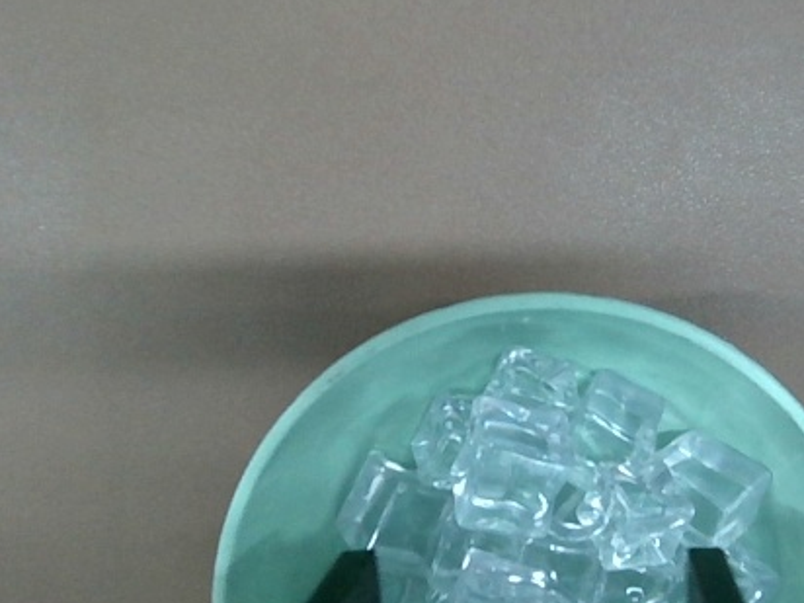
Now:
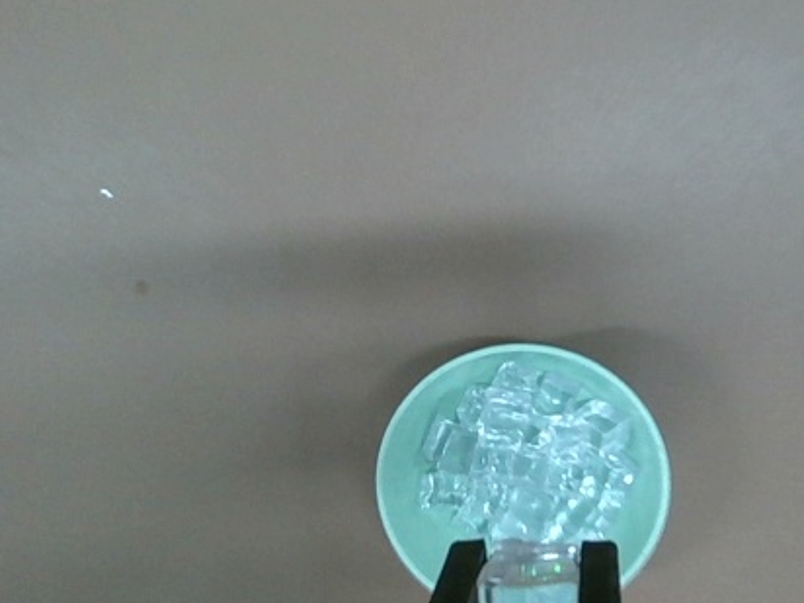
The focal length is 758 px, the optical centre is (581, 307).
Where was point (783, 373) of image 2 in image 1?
out of view
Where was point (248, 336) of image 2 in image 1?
[17, 285]
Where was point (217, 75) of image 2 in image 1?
out of view
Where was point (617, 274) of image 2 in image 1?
[737, 190]
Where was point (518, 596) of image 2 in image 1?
moved
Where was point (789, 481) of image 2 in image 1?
out of view
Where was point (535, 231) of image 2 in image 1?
[584, 100]
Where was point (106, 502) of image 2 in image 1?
out of view
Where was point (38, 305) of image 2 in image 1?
out of view
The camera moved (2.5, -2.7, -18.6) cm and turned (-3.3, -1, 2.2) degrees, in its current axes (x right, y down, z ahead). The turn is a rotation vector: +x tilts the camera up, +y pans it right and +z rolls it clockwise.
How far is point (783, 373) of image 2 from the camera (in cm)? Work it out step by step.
In image 1: out of view, so can't triangulate
Estimated depth ≈ 38.9 cm
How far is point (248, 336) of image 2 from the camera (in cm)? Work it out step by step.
In image 1: (17, 285)
Lens distortion: too large to triangulate
Estimated depth ≈ 38.5 cm
